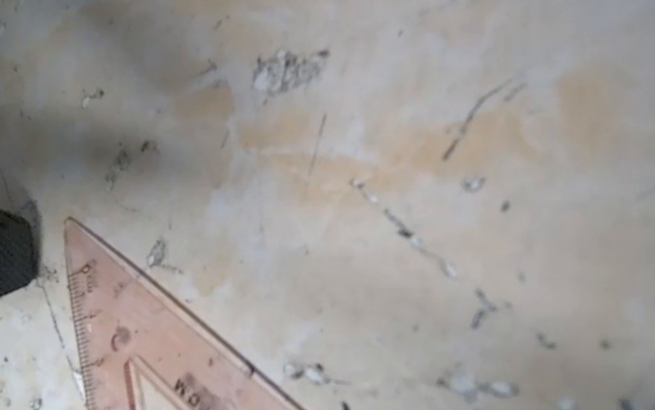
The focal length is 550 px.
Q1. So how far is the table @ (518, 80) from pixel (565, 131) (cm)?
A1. 0.9 cm.

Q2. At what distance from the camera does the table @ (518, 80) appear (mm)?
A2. 88 mm.

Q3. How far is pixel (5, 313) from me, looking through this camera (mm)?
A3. 128 mm.

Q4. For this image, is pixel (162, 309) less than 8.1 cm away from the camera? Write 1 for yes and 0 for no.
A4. 0

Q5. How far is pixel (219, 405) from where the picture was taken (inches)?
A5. 3.9 in.

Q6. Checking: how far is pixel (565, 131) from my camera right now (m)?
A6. 0.084 m.

